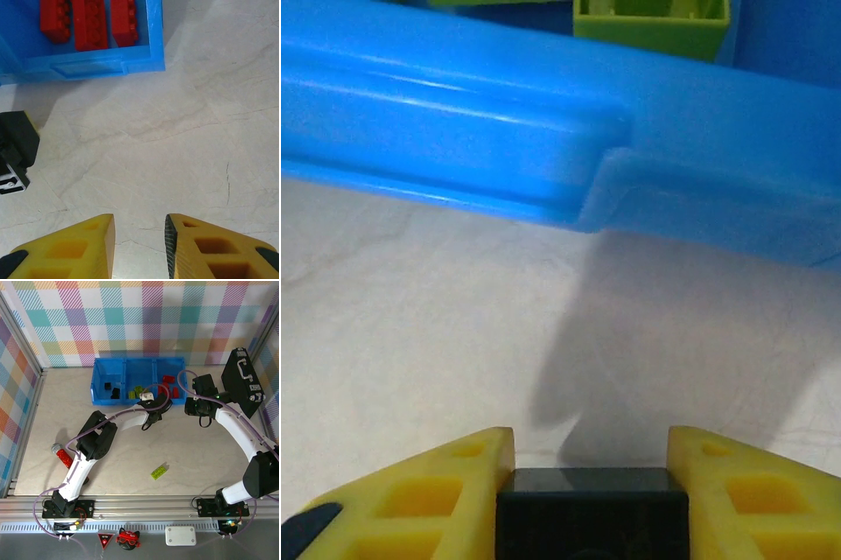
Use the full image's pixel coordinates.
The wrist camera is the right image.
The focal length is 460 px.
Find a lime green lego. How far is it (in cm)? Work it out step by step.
Position in the image: (652, 19)
Opposite edges: (574, 31), (727, 31)
Apparent size = 727 − 574 = 153 px
True size ≈ 3.2 cm
Depth = focal length × true size / apparent size = 460 × 3.2 / 153 = 9.6 cm
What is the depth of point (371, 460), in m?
0.099
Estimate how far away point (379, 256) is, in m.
0.107
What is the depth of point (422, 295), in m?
0.106
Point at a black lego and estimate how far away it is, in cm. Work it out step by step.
Position in the image: (593, 514)
Opposite edges: (497, 514), (687, 514)
Apparent size = 687 − 497 = 190 px
True size ≈ 3.0 cm
Depth = focal length × true size / apparent size = 460 × 3.0 / 190 = 7.3 cm
